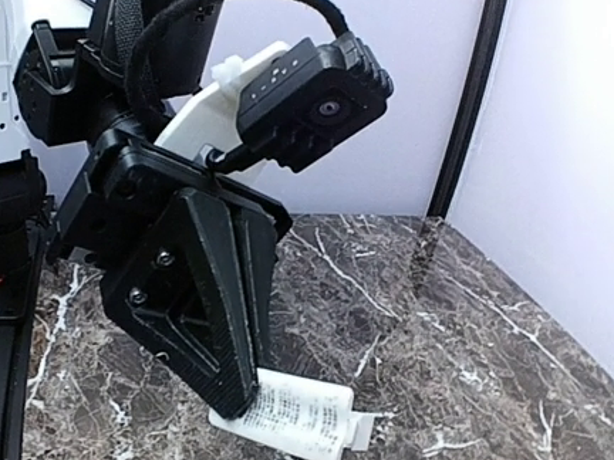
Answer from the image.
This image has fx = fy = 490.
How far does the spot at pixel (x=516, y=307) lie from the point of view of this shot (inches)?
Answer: 27.0 in
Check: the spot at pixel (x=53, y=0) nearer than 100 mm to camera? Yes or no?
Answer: no
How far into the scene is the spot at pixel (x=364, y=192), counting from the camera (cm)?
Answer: 91.6 cm
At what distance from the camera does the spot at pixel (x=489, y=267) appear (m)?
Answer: 0.787 m
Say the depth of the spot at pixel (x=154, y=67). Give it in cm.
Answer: 21.8 cm
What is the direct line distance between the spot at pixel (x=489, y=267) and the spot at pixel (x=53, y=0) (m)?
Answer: 0.734 m
